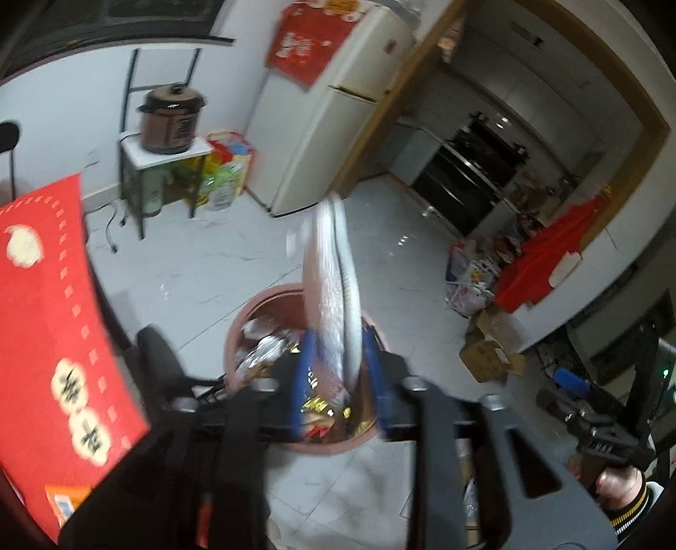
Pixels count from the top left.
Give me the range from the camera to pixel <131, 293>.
Roughly 85cm.
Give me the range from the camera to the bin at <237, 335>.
Roughly 31cm.
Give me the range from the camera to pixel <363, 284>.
Roughly 158cm.
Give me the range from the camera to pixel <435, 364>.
Roughly 143cm.
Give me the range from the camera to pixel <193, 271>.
Roughly 108cm.
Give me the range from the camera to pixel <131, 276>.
Roughly 89cm.
